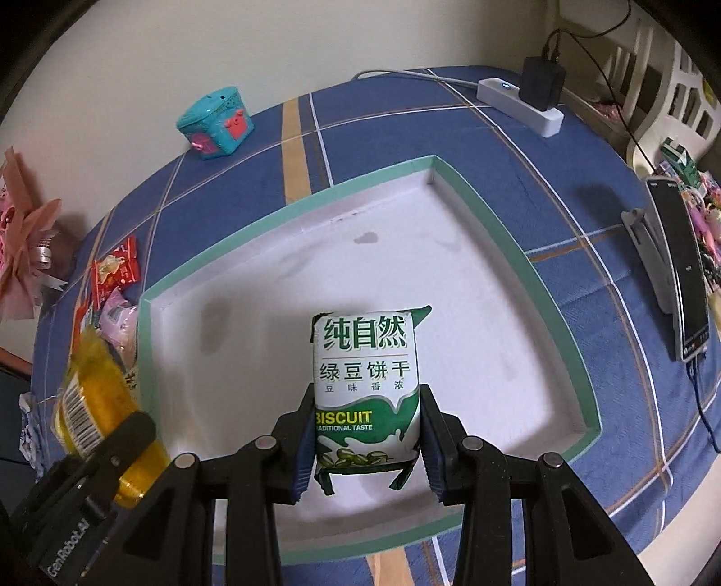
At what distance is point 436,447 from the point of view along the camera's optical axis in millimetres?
77

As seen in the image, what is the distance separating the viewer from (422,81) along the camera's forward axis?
29.5cm

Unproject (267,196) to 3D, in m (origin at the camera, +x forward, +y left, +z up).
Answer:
(0.242, 0.096, 0.119)

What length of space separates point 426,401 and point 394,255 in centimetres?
12.2

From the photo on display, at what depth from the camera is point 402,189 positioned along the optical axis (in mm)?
210

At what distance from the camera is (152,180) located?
0.338 metres

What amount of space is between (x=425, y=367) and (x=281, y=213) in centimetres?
15.2

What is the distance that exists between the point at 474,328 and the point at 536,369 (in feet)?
0.164

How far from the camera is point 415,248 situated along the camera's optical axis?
0.194 metres

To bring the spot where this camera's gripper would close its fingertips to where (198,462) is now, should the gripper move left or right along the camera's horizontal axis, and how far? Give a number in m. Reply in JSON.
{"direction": "left", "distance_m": 0.051}

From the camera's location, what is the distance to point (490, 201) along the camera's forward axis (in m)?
0.200

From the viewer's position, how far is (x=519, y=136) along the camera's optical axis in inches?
8.96

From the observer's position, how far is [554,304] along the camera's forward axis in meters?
0.134

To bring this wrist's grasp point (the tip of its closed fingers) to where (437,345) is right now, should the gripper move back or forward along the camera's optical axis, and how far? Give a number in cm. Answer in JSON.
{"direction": "forward", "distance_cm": 3.8}

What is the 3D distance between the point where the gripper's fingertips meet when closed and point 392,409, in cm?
3.4

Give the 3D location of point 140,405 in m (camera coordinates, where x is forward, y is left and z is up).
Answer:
(0.172, 0.194, -0.076)

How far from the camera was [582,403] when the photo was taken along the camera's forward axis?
0.122 m

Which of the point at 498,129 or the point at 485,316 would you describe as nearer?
the point at 485,316

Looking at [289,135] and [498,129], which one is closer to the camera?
[498,129]

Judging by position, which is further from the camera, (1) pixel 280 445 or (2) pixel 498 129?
(2) pixel 498 129

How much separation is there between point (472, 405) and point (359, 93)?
40.5 centimetres

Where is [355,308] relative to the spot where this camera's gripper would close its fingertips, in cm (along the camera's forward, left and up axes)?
(5.6, 0.7, 4.3)

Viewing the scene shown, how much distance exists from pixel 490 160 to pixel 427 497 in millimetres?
284

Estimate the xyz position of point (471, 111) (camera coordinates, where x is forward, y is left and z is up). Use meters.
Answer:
(0.252, -0.130, 0.252)

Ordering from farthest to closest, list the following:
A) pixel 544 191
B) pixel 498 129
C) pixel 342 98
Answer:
pixel 342 98 > pixel 498 129 > pixel 544 191

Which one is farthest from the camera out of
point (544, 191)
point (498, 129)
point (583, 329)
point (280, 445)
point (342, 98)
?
point (342, 98)

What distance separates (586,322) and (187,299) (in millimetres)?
328
